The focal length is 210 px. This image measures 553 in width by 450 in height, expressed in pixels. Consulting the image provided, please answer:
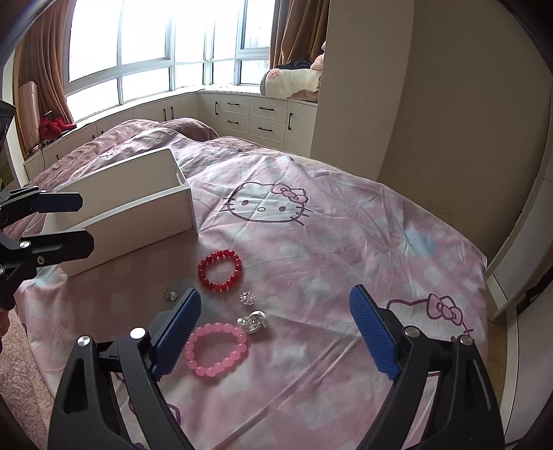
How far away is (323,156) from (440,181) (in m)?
0.626

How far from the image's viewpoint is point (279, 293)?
0.272 metres

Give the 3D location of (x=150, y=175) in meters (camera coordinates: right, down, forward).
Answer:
(-0.273, -0.119, 0.392)

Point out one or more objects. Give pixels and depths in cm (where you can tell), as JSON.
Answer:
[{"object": "white box", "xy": [138, 215], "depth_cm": 27.3}, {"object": "sparkly brooch", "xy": [247, 298], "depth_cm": 26.7}, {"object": "silver ornament", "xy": [253, 322], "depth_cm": 24.0}, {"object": "pink bead bracelet", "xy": [216, 349]}, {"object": "small gold-clasp charm", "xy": [170, 295], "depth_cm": 26.0}, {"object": "red bead bracelet", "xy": [219, 270]}]

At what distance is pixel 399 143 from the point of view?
0.793 meters

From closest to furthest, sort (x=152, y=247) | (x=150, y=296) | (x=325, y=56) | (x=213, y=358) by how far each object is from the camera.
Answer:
(x=213, y=358) → (x=150, y=296) → (x=152, y=247) → (x=325, y=56)

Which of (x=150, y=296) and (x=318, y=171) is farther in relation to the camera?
(x=318, y=171)

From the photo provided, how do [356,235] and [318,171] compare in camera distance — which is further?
[318,171]

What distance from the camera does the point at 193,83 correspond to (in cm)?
216.0

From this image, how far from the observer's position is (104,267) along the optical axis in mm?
277

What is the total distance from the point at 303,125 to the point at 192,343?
143.6cm

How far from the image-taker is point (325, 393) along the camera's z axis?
17.5 centimetres

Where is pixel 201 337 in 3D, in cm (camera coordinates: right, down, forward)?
(-9.1, 13.0, 22.4)

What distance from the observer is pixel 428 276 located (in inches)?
11.20

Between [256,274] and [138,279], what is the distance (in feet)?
0.617

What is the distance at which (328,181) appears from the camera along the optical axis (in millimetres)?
469

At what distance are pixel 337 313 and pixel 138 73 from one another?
8.952 feet

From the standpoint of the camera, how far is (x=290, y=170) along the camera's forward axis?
1.612ft
